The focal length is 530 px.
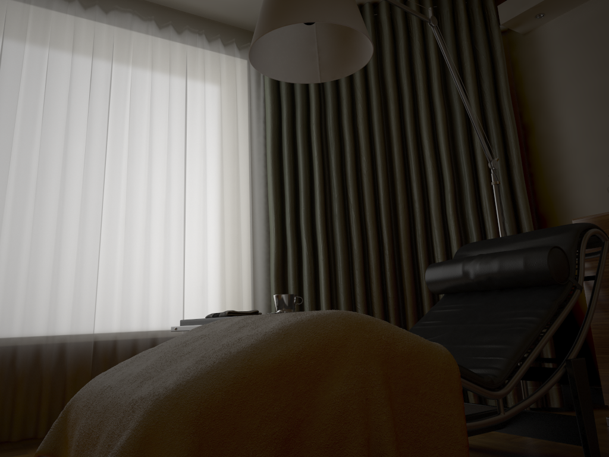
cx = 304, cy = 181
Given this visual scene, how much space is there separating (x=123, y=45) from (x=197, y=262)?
4.32 ft

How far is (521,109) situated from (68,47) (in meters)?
2.68

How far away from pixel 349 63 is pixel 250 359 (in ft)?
4.32

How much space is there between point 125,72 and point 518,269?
2313mm

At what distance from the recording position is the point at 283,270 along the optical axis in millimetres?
3161

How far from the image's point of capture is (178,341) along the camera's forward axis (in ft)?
4.65

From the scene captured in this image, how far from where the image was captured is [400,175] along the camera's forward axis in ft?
10.3

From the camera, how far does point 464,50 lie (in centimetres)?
323

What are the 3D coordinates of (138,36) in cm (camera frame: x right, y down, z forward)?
(-98, -86, 311)

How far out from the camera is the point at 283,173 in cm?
333

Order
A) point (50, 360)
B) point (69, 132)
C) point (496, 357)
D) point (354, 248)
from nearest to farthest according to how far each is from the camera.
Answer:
point (496, 357) < point (50, 360) < point (69, 132) < point (354, 248)

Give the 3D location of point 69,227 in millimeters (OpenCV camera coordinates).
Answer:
(-1192, 232, 2662)

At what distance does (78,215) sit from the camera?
2.69 meters

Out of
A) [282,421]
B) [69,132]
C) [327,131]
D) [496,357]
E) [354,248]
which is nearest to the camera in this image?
[282,421]

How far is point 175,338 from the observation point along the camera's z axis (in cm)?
148

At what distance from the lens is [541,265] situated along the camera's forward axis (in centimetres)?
175

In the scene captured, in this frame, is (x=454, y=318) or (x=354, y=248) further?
(x=354, y=248)

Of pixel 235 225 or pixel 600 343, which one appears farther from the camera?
pixel 235 225

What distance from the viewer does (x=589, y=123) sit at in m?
2.89

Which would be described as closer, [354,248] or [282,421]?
[282,421]

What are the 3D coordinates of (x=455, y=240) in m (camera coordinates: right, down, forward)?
(0.85, 0.34, 2.96)

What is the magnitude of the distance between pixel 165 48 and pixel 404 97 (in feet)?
4.92

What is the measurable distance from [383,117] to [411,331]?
1.62m
